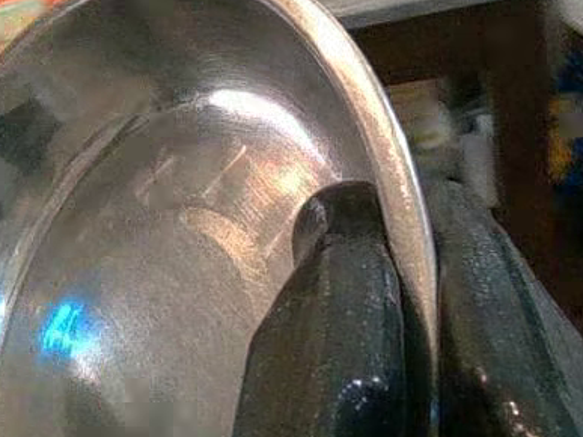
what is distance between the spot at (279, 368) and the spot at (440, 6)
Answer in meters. Looks like 0.575 m.
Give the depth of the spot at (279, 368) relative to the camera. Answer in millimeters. That's 63 mm.
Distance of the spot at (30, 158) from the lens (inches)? It's 6.8 in away.
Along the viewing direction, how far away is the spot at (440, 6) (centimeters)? 57.4 cm or so.
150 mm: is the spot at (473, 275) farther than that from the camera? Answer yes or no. no
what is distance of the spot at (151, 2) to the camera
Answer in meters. I'd say 0.130 m.
